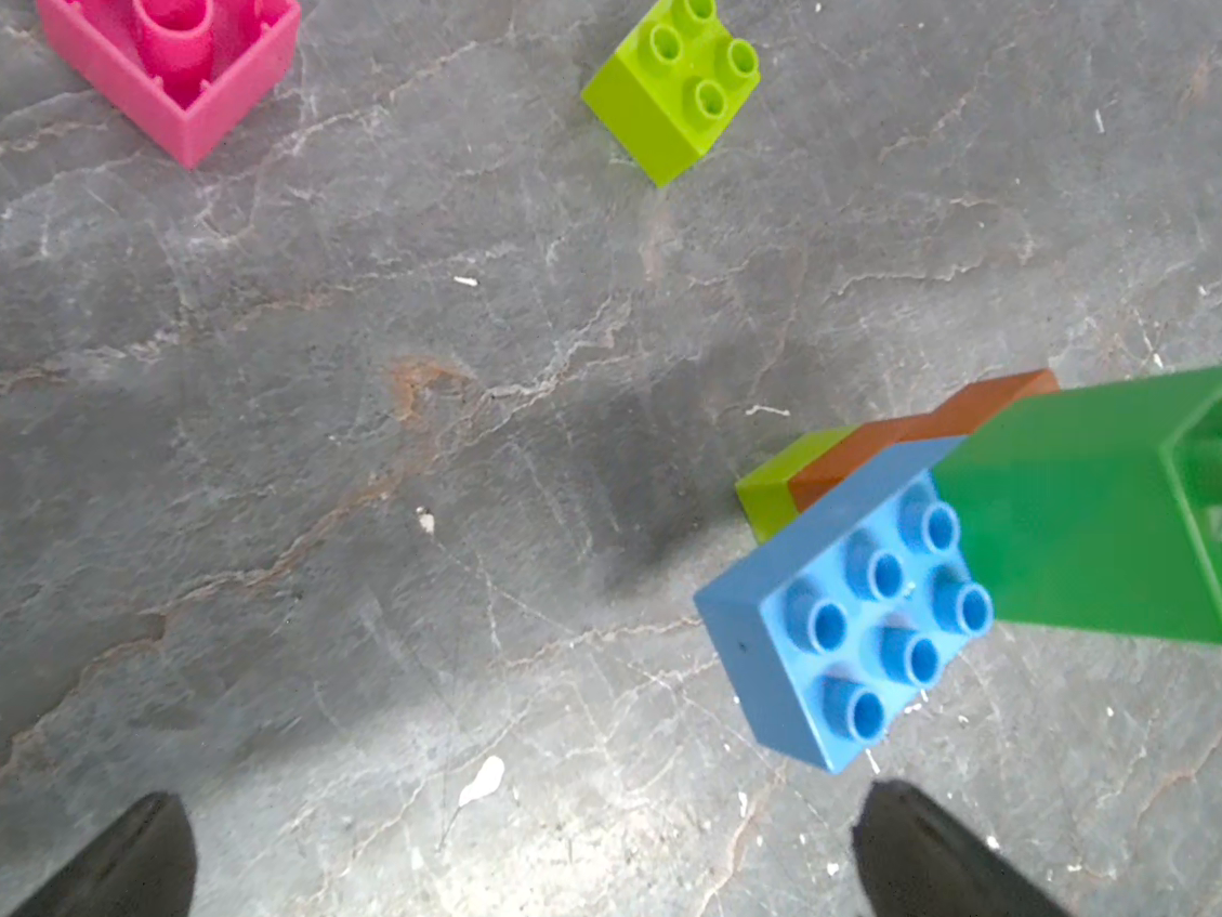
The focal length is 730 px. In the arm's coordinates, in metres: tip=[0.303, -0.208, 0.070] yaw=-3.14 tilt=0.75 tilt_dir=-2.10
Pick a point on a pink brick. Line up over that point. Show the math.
Pink brick: at (168, 16)
Where the gripper would land: (388, 729)
Gap right in the image ≈ -0.050 m
Gap up in the image ≈ 0.127 m
Image right, in the arm's axes = (cos(yaw), sin(yaw)) = (cos(-3.14), sin(-3.14)) = (-1.000, -0.002)
Image up, in the arm's axes = (-sin(yaw), cos(yaw)) = (0.002, -1.000)
Move = gap right × image right + gap up × image up = -0.050 × (-1.000, -0.002) + 0.127 × (0.002, -1.000) = (0.050, -0.127) m
Goal = tip + move = (0.303, -0.208) + (0.050, -0.127) = (0.353, -0.335) m
Length of the move = √(0.050² + (-0.127)²) = 0.136 m
Lined up already (within 0.02 m)? 0.136 ≥ 0.02, so no
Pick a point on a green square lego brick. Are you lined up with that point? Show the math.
Green square lego brick: at (680, 75)
Where the gripper would land: (388, 729)
Gap right in the image ≈ 0.062 m
Gap up in the image ≈ 0.142 m
Image right, in the arm's axes = (cos(yaw), sin(yaw)) = (cos(-3.14), sin(-3.14)) = (-1.000, -0.002)
Image up, in the arm's axes = (-sin(yaw), cos(yaw)) = (0.002, -1.000)
Move = gap right × image right + gap up × image up = 0.062 × (-1.000, -0.002) + 0.142 × (0.002, -1.000) = (-0.062, -0.142) m
Goal = tip + move = (0.303, -0.208) + (-0.062, -0.142) = (0.241, -0.350) m
Length of the move = √((-0.062)² + (-0.142)²) = 0.155 m
Lined up (within 0.02 m)? 0.155 ≥ 0.02, so no
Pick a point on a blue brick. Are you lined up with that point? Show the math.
Blue brick: at (845, 612)
Where the gripper would land: (388, 729)
Gap right in the image ≈ 0.061 m
Gap up in the image ≈ 0.025 m
Image right, in the arm's axes = (cos(yaw), sin(yaw)) = (cos(-3.14), sin(-3.14)) = (-1.000, -0.002)
Image up, in the arm's axes = (-sin(yaw), cos(yaw)) = (0.002, -1.000)
Move = gap right × image right + gap up × image up = 0.061 × (-1.000, -0.002) + 0.025 × (0.002, -1.000) = (-0.061, -0.025) m
Goal = tip + move = (0.303, -0.208) + (-0.061, -0.025) = (0.242, -0.233) m
Length of the move = √((-0.061)² + (-0.025)²) = 0.066 m
Lined up (within 0.02 m)? 0.066 ≥ 0.02, so no
